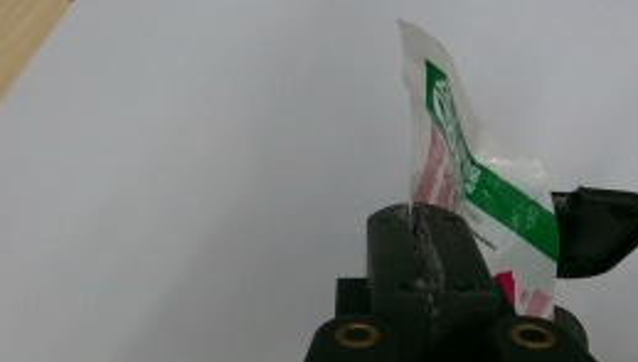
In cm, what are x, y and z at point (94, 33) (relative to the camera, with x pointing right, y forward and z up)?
(-15.5, 39.5, 10.3)

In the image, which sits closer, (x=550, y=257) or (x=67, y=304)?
(x=550, y=257)

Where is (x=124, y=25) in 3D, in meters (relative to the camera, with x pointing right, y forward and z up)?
(-0.134, 0.392, 0.108)

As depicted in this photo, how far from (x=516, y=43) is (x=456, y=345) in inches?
11.94

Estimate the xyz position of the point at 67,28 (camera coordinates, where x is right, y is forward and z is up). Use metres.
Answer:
(-0.176, 0.400, 0.107)

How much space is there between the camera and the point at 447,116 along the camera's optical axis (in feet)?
0.448

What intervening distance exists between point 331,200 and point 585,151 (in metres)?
0.161

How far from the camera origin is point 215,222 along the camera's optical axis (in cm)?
34.9

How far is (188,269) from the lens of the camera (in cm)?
34.5

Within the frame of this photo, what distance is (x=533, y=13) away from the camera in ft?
1.127

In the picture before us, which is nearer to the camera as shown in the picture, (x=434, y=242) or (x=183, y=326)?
(x=434, y=242)

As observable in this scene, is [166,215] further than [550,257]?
Yes

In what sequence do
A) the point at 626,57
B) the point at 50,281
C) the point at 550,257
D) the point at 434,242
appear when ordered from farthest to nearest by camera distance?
the point at 50,281
the point at 626,57
the point at 550,257
the point at 434,242

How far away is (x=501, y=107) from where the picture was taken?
0.334 metres

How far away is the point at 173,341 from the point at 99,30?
22.2 centimetres

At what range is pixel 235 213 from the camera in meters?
0.348

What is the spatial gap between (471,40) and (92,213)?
0.896ft

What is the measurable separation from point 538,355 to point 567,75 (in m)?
0.308

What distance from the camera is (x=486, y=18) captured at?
34.8 cm

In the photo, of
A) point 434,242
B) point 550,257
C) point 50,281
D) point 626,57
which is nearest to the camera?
point 434,242

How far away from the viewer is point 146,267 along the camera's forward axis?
1.147 feet

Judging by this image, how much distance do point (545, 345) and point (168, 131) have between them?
331mm

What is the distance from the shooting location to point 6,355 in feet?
1.156
